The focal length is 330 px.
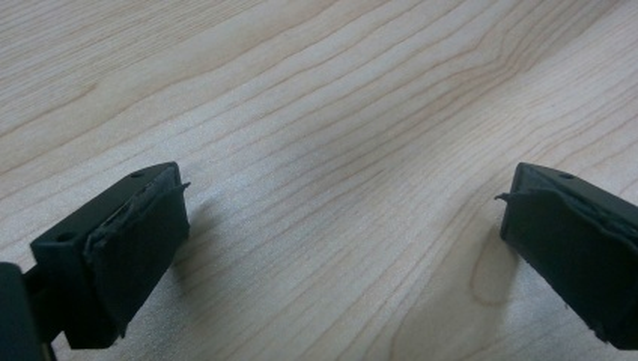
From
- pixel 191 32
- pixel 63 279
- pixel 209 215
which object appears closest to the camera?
pixel 63 279

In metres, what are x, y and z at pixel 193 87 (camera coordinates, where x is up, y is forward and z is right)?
(0.033, 0.117, -0.045)

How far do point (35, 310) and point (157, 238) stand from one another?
0.024 m

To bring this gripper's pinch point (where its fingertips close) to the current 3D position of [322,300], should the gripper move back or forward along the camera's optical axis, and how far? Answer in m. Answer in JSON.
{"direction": "back", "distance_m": 0.020}

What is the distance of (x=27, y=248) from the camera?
0.312 ft

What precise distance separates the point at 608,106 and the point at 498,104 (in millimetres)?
40

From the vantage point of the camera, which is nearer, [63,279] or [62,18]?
[63,279]

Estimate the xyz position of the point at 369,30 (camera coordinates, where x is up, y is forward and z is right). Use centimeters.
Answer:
(5.9, 12.8, 2.0)

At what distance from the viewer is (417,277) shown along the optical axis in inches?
3.71

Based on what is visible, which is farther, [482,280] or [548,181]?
[482,280]

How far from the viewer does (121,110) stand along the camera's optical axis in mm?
113

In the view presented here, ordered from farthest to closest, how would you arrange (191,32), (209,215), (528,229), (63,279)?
1. (191,32)
2. (209,215)
3. (528,229)
4. (63,279)

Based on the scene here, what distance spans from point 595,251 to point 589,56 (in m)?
0.103

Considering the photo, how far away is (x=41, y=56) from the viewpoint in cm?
12.0

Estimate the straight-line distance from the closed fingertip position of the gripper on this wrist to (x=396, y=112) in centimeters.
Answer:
3.1

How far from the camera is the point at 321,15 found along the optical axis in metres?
0.130

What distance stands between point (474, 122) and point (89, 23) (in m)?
0.150

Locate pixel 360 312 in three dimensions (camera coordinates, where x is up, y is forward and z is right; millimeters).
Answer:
(-36, 91, 11)

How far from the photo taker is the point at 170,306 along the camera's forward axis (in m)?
0.090

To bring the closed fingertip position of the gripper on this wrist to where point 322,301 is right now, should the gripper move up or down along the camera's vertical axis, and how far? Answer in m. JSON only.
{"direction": "down", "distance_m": 0.032}

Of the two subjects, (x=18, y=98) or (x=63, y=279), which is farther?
(x=18, y=98)

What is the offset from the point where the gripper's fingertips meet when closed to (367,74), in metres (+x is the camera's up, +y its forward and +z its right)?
(0.041, 0.009, 0.008)

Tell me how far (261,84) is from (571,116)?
11.1cm

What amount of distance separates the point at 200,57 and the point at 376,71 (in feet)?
0.216

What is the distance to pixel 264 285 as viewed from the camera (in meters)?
0.093

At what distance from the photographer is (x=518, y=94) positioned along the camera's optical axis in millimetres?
118

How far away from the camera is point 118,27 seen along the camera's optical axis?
12.6 cm
